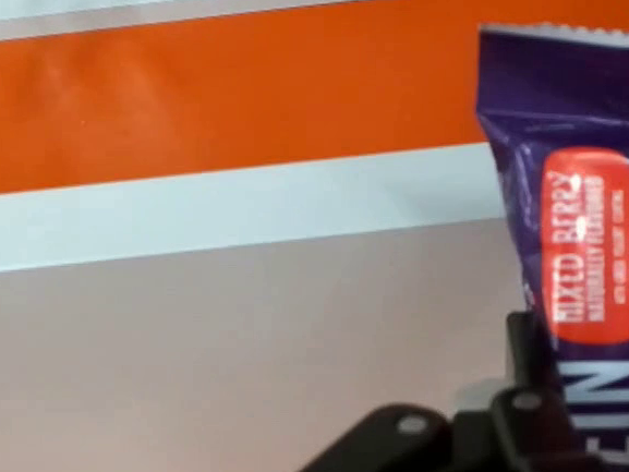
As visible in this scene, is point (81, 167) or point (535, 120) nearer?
point (535, 120)

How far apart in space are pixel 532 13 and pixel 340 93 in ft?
0.513

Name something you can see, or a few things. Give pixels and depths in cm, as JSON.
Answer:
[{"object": "purple chocolate bar", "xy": [605, 270], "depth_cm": 14.3}]

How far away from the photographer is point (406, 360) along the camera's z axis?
239mm

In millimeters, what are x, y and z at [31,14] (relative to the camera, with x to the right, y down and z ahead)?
(-207, -165, 653)

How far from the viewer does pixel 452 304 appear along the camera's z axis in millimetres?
217

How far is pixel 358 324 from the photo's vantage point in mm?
226

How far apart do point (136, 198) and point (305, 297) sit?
1.96 inches

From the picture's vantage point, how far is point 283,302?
0.716ft

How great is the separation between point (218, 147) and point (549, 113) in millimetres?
418

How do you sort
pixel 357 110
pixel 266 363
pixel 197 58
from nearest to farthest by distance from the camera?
pixel 266 363 → pixel 357 110 → pixel 197 58

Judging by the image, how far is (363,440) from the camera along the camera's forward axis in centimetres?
11.5

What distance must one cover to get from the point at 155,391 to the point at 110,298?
50mm

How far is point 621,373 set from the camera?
0.144 meters

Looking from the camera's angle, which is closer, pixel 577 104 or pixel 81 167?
pixel 577 104

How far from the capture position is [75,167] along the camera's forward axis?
0.563 meters

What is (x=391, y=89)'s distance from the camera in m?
0.554

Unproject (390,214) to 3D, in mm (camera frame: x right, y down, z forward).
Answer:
(19, -5, 197)
